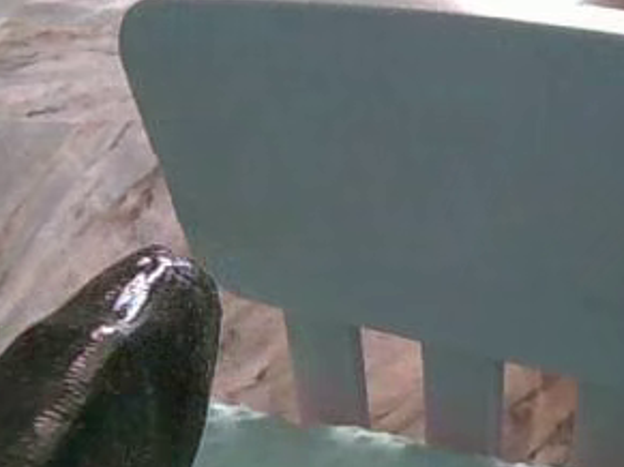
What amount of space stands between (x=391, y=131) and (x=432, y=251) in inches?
2.72

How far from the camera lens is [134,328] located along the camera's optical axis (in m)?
0.081

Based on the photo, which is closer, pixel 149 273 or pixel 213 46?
pixel 149 273

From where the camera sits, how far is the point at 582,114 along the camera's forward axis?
36.4 centimetres

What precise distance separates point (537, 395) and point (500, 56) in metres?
0.692

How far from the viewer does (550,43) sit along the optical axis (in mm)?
356

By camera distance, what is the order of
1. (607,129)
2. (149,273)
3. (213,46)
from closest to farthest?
(149,273)
(607,129)
(213,46)

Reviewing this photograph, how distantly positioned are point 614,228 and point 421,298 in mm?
122

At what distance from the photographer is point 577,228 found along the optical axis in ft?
1.296

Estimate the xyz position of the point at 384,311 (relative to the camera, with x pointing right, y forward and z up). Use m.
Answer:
(0.042, 0.489, -0.044)

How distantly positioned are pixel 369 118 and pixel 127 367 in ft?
1.153

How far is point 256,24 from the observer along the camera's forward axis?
0.426 m

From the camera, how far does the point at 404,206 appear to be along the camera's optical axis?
1.438 feet

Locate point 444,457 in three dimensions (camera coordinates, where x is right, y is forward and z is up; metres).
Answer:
(0.069, 0.443, -0.115)

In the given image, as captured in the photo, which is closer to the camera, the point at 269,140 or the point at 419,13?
the point at 419,13

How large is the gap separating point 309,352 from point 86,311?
45.9 cm

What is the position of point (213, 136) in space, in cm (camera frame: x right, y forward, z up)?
(-5.0, 47.6, 5.2)

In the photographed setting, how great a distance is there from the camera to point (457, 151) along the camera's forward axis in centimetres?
40.5

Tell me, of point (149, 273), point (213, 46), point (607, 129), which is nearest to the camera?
point (149, 273)

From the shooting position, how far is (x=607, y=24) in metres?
0.350

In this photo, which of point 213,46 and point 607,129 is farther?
point 213,46

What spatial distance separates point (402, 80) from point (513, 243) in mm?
96

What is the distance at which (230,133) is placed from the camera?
0.470m
